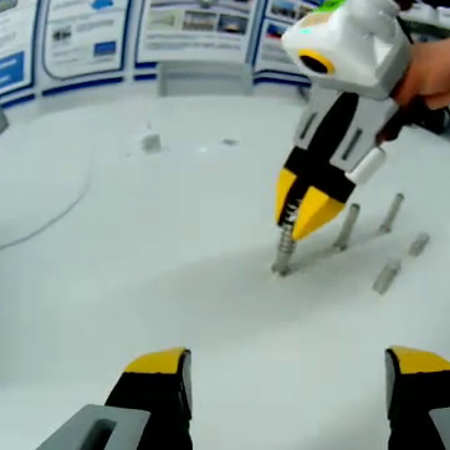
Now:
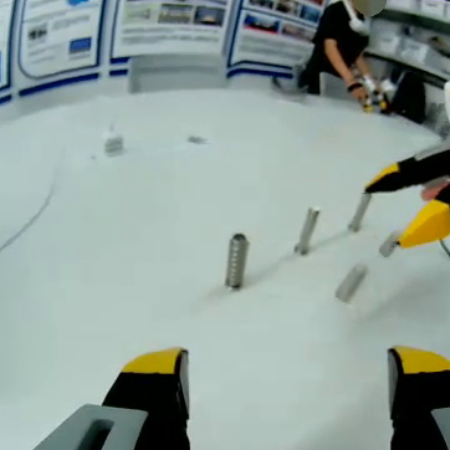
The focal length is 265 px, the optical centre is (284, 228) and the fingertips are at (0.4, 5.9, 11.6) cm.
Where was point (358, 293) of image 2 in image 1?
[392, 286]
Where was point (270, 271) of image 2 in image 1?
[311, 264]
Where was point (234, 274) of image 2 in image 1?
[280, 263]
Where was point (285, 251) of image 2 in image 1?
[326, 246]
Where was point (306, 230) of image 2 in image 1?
[346, 227]
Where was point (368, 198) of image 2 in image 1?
[399, 200]
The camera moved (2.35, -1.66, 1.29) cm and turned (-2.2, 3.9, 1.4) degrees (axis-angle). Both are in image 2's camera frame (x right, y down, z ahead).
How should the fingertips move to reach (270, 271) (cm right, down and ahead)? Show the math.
In image 1: (311, 264)
Lens distortion: small
Without the rotation = (311, 264) rotated by (2.2, -3.9, -1.4) degrees = (294, 253)
Shift in x = 294 - 270 = 24 px
Pixels from centre = 294 - 284 = 10 px
Depth = (focal length · move right - pixels from centre · move ahead) / shift = (265 · 2.35 - 10 · 1.29) / 24 = (622.75 - 12.9) / 24 = 609.85 / 24 = 25.4 cm
Right of the camera = (x - centre x) · depth / focal length = (270 - 284) · 25.4 / 265 = -1.3 cm
Down from the camera = (y - centre y) · depth / focal length = (271 - 228) · 25.4 / 265 = 4.1 cm
Offset = (right, down, depth) - fingertips = (-1.3, 4.1, 25.4) - (0.4, 5.9, 11.6) = (-1.7, -1.8, 13.8) cm
Is that point where the fingertips would close? no
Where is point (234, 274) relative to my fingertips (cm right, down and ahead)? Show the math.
In image 1: (280, 263)
Lens distortion: small
Without the rotation = (280, 263) rotated by (2.2, -3.9, -1.4) degrees = (263, 253)
Shift in x = 263 - 234 = 29 px
Pixels from centre = 263 - 284 = -21 px
Depth = (focal length · move right - pixels from centre · move ahead) / shift = (265 · 2.35 - (-21) · 1.29) / 29 = (622.75 - (-27.09)) / 29 = 649.84 / 29 = 22.4 cm
Right of the camera = (x - centre x) · depth / focal length = (234 - 284) · 22.4 / 265 = -4.2 cm
Down from the camera = (y - centre y) · depth / focal length = (274 - 228) · 22.4 / 265 = 3.9 cm
Offset = (right, down, depth) - fingertips = (-4.2, 3.9, 22.4) - (0.4, 5.9, 11.6) = (-4.6, -2.0, 10.8) cm
Is that point where the fingertips would close? no
